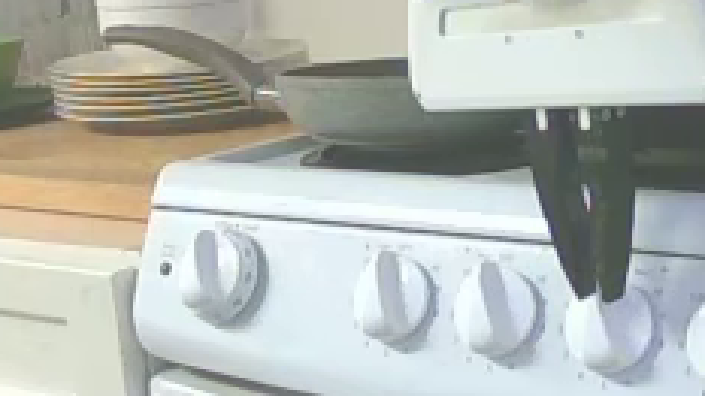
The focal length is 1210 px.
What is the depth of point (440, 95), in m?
0.638
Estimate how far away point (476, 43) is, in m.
0.615
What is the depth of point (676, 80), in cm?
53.6
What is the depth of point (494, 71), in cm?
60.9
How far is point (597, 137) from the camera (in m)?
0.580
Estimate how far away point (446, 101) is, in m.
0.636
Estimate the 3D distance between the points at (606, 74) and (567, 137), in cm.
5.1
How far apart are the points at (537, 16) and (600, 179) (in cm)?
8.5
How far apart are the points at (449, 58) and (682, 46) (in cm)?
14.7
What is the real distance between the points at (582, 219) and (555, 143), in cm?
4.0
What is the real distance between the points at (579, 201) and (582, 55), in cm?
7.5
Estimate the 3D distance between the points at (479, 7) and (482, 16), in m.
0.005
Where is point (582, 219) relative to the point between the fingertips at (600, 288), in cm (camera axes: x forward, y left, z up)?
-1.4, 1.0, 3.7
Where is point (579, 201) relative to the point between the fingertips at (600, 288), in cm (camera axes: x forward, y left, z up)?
-1.4, 1.1, 4.6
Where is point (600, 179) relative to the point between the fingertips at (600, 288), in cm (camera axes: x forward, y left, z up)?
-2.5, 0.1, 5.7
